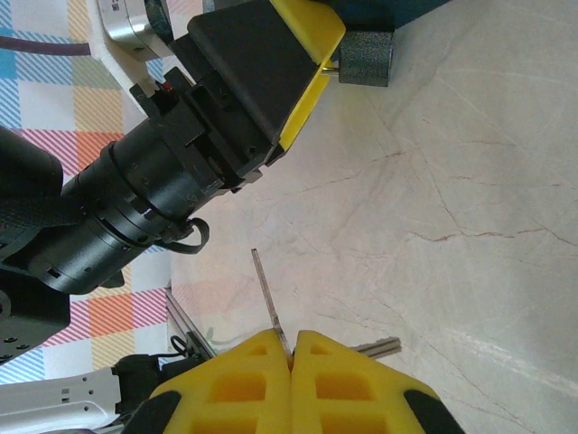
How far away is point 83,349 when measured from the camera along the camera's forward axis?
29.91 inches

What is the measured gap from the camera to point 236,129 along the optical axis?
0.155 m

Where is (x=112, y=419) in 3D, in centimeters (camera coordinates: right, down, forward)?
(-21.9, 25.7, 44.7)

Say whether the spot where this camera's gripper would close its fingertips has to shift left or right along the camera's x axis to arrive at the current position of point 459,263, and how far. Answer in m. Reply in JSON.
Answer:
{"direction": "right", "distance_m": 0.084}

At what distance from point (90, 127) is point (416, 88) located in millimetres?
708

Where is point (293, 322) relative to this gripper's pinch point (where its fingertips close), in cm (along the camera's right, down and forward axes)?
(0.6, 5.9, 22.8)

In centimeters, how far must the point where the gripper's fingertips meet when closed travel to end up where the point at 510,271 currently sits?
11.4

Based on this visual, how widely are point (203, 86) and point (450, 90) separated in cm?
11.7

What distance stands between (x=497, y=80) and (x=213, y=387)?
0.535 feet

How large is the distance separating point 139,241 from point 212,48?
0.335 ft

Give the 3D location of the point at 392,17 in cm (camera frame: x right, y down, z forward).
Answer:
(5.6, -10.3, 18.2)

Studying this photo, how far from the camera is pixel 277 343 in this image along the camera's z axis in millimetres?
83

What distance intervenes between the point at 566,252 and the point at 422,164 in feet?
0.252

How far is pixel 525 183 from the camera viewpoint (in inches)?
5.72

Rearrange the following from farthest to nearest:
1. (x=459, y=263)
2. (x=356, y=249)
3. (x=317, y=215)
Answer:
1. (x=317, y=215)
2. (x=356, y=249)
3. (x=459, y=263)

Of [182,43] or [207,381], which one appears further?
[182,43]

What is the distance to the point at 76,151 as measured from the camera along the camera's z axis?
705 mm

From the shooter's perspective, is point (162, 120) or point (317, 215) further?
point (317, 215)

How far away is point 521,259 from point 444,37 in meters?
0.111

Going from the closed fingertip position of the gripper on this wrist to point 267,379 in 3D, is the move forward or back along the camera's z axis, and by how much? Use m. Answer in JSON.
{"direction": "back", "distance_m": 0.024}

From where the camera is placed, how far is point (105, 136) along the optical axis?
72.6 centimetres

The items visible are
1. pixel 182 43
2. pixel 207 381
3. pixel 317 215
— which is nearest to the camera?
pixel 207 381

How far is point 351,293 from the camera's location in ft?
0.807

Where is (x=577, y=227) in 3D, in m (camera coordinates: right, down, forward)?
(0.109, 0.003, 0.131)

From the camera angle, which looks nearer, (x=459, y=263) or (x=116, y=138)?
(x=459, y=263)

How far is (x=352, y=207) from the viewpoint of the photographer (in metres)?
0.239

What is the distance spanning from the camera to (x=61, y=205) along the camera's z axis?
159mm
